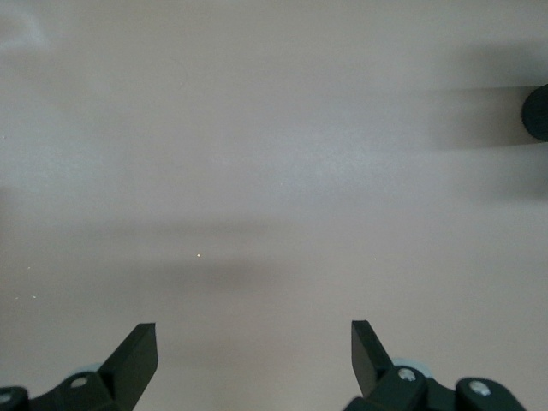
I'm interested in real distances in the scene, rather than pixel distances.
* **est. distance point 217,105 to point 253,203:** 7 inches
* **point 253,203 camera range:** 23 inches
* **point 271,382 distance from lens:** 24 inches
* **measured distance point 119,267 to point 2,128:** 13 inches
* **point 313,121–point 271,382 distance:** 19 inches
* **camera-to-point 313,121 distance:** 22 inches
